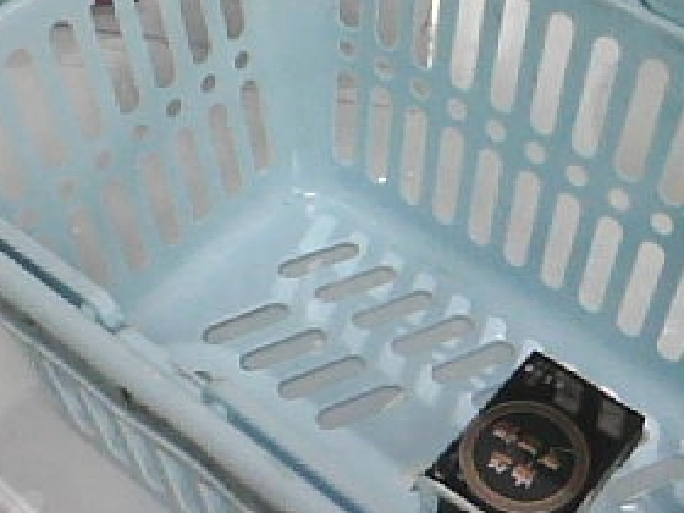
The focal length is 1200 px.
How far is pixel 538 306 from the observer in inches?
20.15

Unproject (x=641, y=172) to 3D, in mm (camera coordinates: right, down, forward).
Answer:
(108, -30, 431)

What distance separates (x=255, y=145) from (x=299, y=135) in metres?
0.021

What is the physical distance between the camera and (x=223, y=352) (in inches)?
20.02

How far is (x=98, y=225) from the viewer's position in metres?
0.478

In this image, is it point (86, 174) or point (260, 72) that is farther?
point (260, 72)

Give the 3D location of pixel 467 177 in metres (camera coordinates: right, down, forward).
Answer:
(0.052, -0.033, 0.497)

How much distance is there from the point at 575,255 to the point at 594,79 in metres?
0.082

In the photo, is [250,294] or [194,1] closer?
[194,1]

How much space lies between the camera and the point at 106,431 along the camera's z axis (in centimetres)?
45.6

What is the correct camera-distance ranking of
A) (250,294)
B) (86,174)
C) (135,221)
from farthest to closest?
(250,294) → (135,221) → (86,174)

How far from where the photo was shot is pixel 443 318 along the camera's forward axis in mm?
518

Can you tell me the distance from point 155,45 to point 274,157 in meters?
0.085

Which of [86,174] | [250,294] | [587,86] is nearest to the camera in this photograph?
[587,86]

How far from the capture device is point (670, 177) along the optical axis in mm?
422

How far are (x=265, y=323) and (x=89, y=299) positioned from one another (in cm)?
21.8

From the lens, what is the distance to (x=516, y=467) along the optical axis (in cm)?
44.0

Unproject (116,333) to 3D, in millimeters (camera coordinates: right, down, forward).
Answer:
(-57, 19, 304)

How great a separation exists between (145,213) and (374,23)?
0.121 m

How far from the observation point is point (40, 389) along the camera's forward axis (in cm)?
50.8

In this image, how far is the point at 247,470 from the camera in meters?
0.275

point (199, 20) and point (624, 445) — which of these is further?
point (199, 20)

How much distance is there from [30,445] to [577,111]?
0.254m
